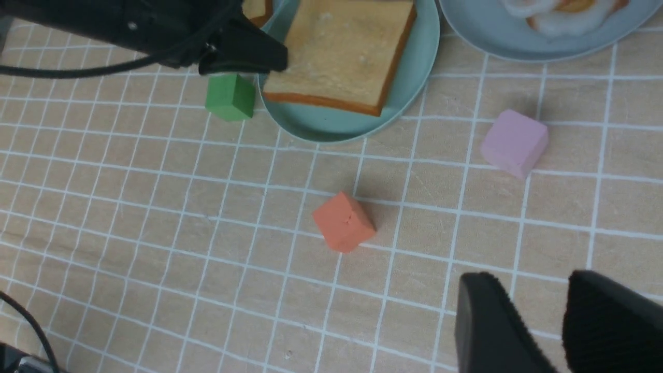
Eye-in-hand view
camera to the coral block at (344, 221) distance pls
(Unit: millimeters) Digits only. -> 385
whats closer to the camera pixel (9, 277) or pixel (311, 155) -> pixel (311, 155)
Under 200 millimetres from the camera, pixel (139, 26)? Yes or no? -> no
How far does pixel (533, 91) lie from the point of view of this shot? (Unit: millimeters) Digits only. -> 382
Is pixel (319, 206) nearer to the camera than pixel (554, 134), or the other way round? -> pixel (554, 134)
Camera-to-pixel (340, 352) range? (Unit: millimeters) Digits only. -> 394
